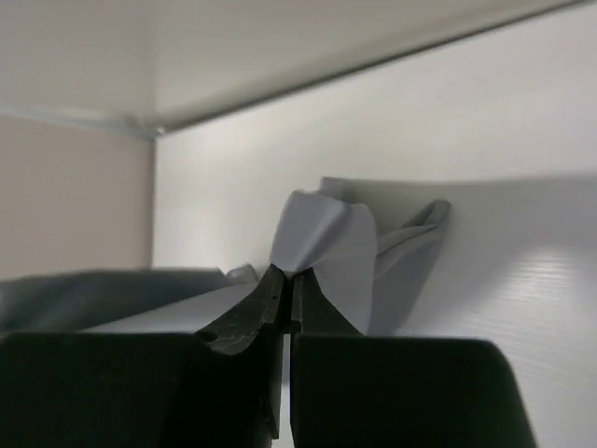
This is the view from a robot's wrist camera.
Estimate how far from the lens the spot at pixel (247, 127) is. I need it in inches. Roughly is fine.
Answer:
21 in
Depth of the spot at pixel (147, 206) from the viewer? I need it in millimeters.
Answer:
811 mm
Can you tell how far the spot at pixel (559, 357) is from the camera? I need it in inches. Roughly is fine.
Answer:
11 in
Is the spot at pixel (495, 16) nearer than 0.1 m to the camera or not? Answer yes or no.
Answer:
No
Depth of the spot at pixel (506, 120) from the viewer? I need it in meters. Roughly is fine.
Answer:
0.29 m
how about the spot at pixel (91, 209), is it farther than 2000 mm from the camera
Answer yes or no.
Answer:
No
